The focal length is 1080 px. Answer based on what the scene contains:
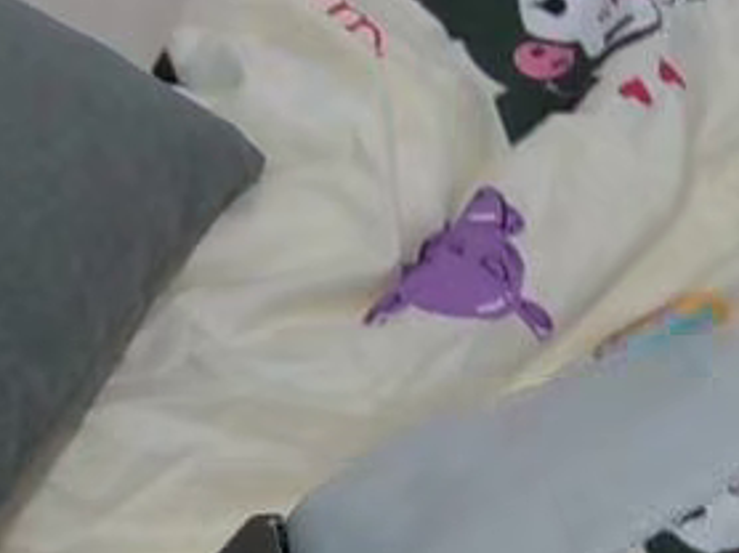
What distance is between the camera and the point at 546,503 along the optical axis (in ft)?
0.269

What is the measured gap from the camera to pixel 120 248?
38.9cm

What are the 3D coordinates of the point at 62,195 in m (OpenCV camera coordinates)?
(-0.106, -0.028, 0.367)

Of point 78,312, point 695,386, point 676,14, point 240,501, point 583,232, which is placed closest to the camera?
point 695,386

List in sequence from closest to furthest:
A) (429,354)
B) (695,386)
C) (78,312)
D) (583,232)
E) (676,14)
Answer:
(695,386) < (78,312) < (429,354) < (583,232) < (676,14)

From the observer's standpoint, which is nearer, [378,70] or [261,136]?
[261,136]

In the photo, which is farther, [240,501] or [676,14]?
[676,14]

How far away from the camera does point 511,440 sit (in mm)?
91

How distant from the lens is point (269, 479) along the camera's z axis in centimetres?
42.6

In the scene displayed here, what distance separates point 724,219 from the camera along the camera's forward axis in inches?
25.44

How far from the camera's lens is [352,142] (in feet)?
1.762

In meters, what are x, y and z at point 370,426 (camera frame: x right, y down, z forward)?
(0.001, 0.063, 0.454)

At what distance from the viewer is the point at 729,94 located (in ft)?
2.345

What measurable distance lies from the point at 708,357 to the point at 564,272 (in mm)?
464

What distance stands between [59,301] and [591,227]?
0.313 metres

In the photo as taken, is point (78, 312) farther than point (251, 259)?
No

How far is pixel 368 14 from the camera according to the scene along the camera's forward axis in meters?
0.678

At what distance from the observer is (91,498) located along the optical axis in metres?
0.386

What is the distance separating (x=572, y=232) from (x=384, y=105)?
11.4 centimetres

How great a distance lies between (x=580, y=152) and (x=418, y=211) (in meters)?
0.124

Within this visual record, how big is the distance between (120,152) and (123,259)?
43 mm

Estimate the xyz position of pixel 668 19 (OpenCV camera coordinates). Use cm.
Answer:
(18.5, -15.9, 73.8)

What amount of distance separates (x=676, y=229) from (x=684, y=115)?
82 mm
